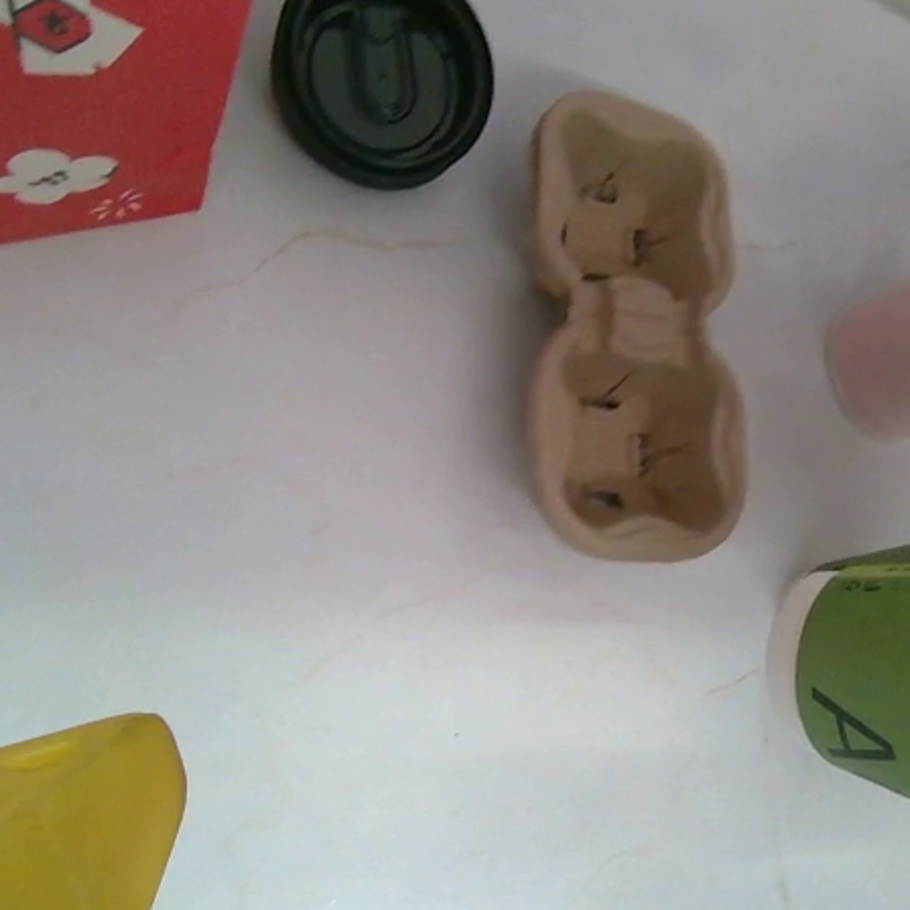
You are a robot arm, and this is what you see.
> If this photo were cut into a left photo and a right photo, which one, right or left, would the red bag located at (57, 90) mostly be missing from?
Right
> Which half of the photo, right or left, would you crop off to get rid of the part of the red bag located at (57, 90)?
Left
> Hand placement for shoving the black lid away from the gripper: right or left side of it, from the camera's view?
Right
